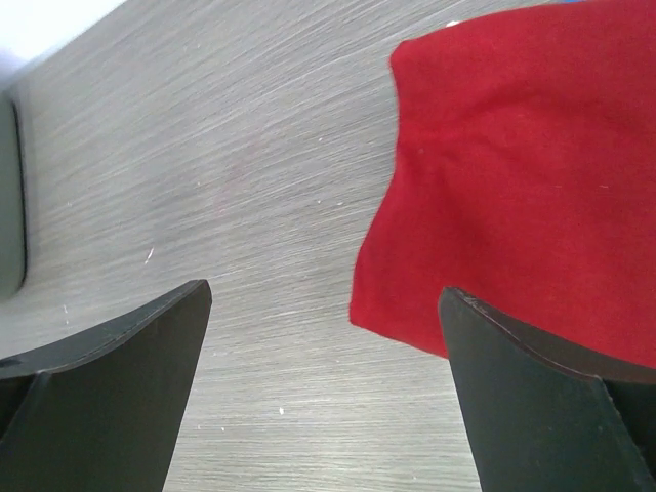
(1) Figure out whether the red t-shirt at (523,174) or the spot at pixel (387,396) is nearer the camera.
Solution: the red t-shirt at (523,174)
(2) the depth at the spot at pixel (4,336)?
Solution: roughly 62.2 cm
(3) the depth at the spot at pixel (593,208)?
Solution: roughly 20.2 cm
(4) For this image, determine the depth of the spot at pixel (614,30).
Solution: roughly 19.2 cm
(5) Camera-to-spot at pixel (509,361) range?
Solution: roughly 9.1 cm
(6) Please tell me the depth of the spot at pixel (461,48) as seen from the camera.
Solution: roughly 22.5 cm
(7) i need the depth for the spot at pixel (440,439)
Solution: roughly 31.7 cm
(8) How much is the distance from the spot at pixel (387,396) to the red t-shirt at (523,174)?
Solution: roughly 21.2 cm
